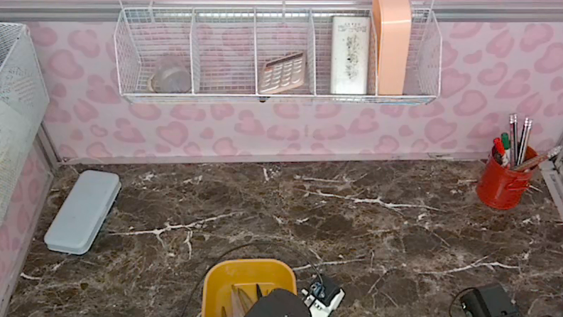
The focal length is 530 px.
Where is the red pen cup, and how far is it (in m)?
(500, 187), 1.129 m
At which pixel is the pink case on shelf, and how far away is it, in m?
(392, 5), 0.831 m
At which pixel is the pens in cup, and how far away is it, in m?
(510, 149), 1.105 m
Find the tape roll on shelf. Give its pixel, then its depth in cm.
(167, 79), 94.6 cm
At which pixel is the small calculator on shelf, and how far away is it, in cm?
(289, 71), 95.9 cm
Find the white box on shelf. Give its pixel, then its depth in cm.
(349, 35), 93.5 cm
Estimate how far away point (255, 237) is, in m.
1.100
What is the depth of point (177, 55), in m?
1.020
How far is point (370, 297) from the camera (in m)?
1.005
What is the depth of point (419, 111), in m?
1.185
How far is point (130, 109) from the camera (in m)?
1.171
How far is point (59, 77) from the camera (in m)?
1.104
